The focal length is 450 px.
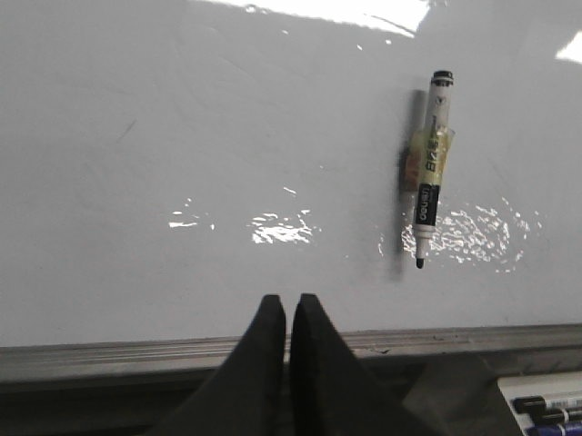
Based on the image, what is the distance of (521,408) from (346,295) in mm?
318

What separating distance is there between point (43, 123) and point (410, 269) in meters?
0.256

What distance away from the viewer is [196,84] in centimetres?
27.9

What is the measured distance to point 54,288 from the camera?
0.831 feet

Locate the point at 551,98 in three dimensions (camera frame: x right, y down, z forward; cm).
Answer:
(21.0, -8.2, 36.7)

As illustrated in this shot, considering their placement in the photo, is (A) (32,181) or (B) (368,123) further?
(B) (368,123)

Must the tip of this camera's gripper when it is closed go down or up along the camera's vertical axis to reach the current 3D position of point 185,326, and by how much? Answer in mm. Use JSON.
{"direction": "down", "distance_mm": 46}

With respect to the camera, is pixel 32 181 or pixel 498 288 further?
pixel 498 288

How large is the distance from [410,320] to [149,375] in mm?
184

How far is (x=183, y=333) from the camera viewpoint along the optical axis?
0.919 feet

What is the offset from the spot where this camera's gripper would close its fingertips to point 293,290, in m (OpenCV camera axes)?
(0.002, 0.028, 0.186)

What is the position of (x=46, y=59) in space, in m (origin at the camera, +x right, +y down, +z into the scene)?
(-0.136, -0.078, 0.251)

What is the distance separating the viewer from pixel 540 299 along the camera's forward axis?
366mm

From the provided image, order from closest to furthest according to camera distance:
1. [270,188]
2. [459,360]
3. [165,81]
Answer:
[165,81] → [270,188] → [459,360]

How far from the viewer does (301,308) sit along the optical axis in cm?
10.4

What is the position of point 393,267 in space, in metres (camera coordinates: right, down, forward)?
(0.074, 0.049, 0.325)

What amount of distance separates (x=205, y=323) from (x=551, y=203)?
0.947 ft

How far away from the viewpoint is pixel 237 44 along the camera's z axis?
0.287 metres

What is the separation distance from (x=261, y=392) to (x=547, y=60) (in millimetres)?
389

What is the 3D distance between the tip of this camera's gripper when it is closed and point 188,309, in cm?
17.9

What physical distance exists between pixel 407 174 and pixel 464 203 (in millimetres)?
61

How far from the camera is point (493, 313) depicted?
1.158 feet

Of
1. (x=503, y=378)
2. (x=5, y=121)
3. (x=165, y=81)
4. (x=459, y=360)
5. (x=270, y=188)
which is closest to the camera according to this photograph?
(x=5, y=121)

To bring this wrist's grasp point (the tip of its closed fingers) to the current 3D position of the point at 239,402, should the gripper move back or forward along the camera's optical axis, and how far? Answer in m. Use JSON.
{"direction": "back", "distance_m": 0.048}

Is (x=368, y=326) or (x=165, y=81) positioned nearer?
(x=165, y=81)

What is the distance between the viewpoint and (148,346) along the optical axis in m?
0.275

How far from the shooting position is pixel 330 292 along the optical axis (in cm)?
31.1
